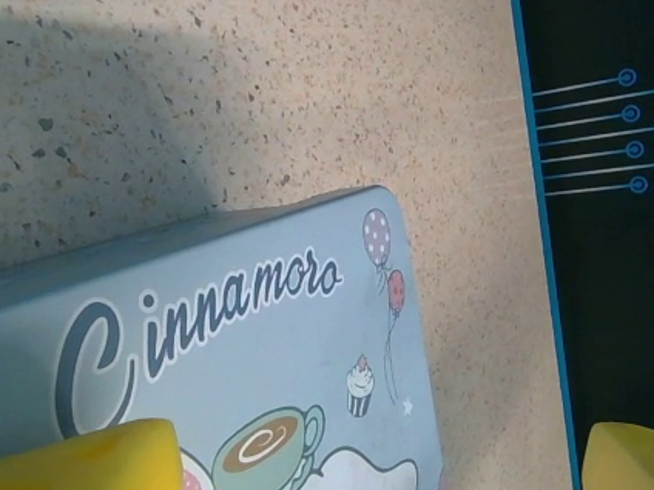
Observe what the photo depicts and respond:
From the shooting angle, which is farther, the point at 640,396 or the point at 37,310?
the point at 640,396

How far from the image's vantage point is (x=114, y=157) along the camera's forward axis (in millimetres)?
197

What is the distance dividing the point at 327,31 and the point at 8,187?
184 millimetres

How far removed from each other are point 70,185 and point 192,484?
4.12 inches

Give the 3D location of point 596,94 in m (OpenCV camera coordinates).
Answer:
(0.281, -0.157, 0.602)

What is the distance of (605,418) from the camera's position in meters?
0.67

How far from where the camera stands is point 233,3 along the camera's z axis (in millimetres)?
247

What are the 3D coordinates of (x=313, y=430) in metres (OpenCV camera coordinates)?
(-0.003, 0.046, 0.150)

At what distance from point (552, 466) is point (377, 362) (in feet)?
1.61

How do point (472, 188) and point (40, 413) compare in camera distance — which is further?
point (472, 188)

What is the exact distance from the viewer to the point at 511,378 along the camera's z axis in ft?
1.62

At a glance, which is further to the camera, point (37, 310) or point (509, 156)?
point (509, 156)

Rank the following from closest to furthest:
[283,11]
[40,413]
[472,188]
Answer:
[40,413], [283,11], [472,188]

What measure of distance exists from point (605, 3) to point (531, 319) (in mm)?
328

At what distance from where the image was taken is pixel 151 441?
8.5 cm

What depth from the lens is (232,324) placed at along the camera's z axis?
0.13 meters

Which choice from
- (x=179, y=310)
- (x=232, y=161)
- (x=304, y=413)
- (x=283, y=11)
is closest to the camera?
(x=179, y=310)

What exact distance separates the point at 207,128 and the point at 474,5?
0.34 m

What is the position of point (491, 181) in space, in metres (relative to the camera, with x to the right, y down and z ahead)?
(0.136, -0.053, 0.487)

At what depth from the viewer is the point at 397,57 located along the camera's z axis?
362mm

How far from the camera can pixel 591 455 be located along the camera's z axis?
0.09m

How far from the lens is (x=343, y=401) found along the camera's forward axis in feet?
0.53

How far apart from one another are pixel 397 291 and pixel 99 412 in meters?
0.10
